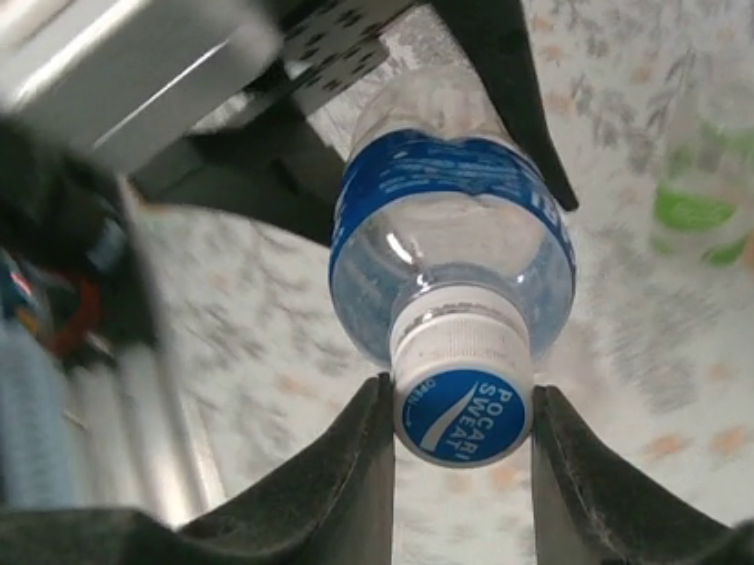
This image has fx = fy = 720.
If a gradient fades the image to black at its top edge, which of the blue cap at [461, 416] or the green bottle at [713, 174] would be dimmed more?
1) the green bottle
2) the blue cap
1
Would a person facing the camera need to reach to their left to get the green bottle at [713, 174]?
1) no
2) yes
2
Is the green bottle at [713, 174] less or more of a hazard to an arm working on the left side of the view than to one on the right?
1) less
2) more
1
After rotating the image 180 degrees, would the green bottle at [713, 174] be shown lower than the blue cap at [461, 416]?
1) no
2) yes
2
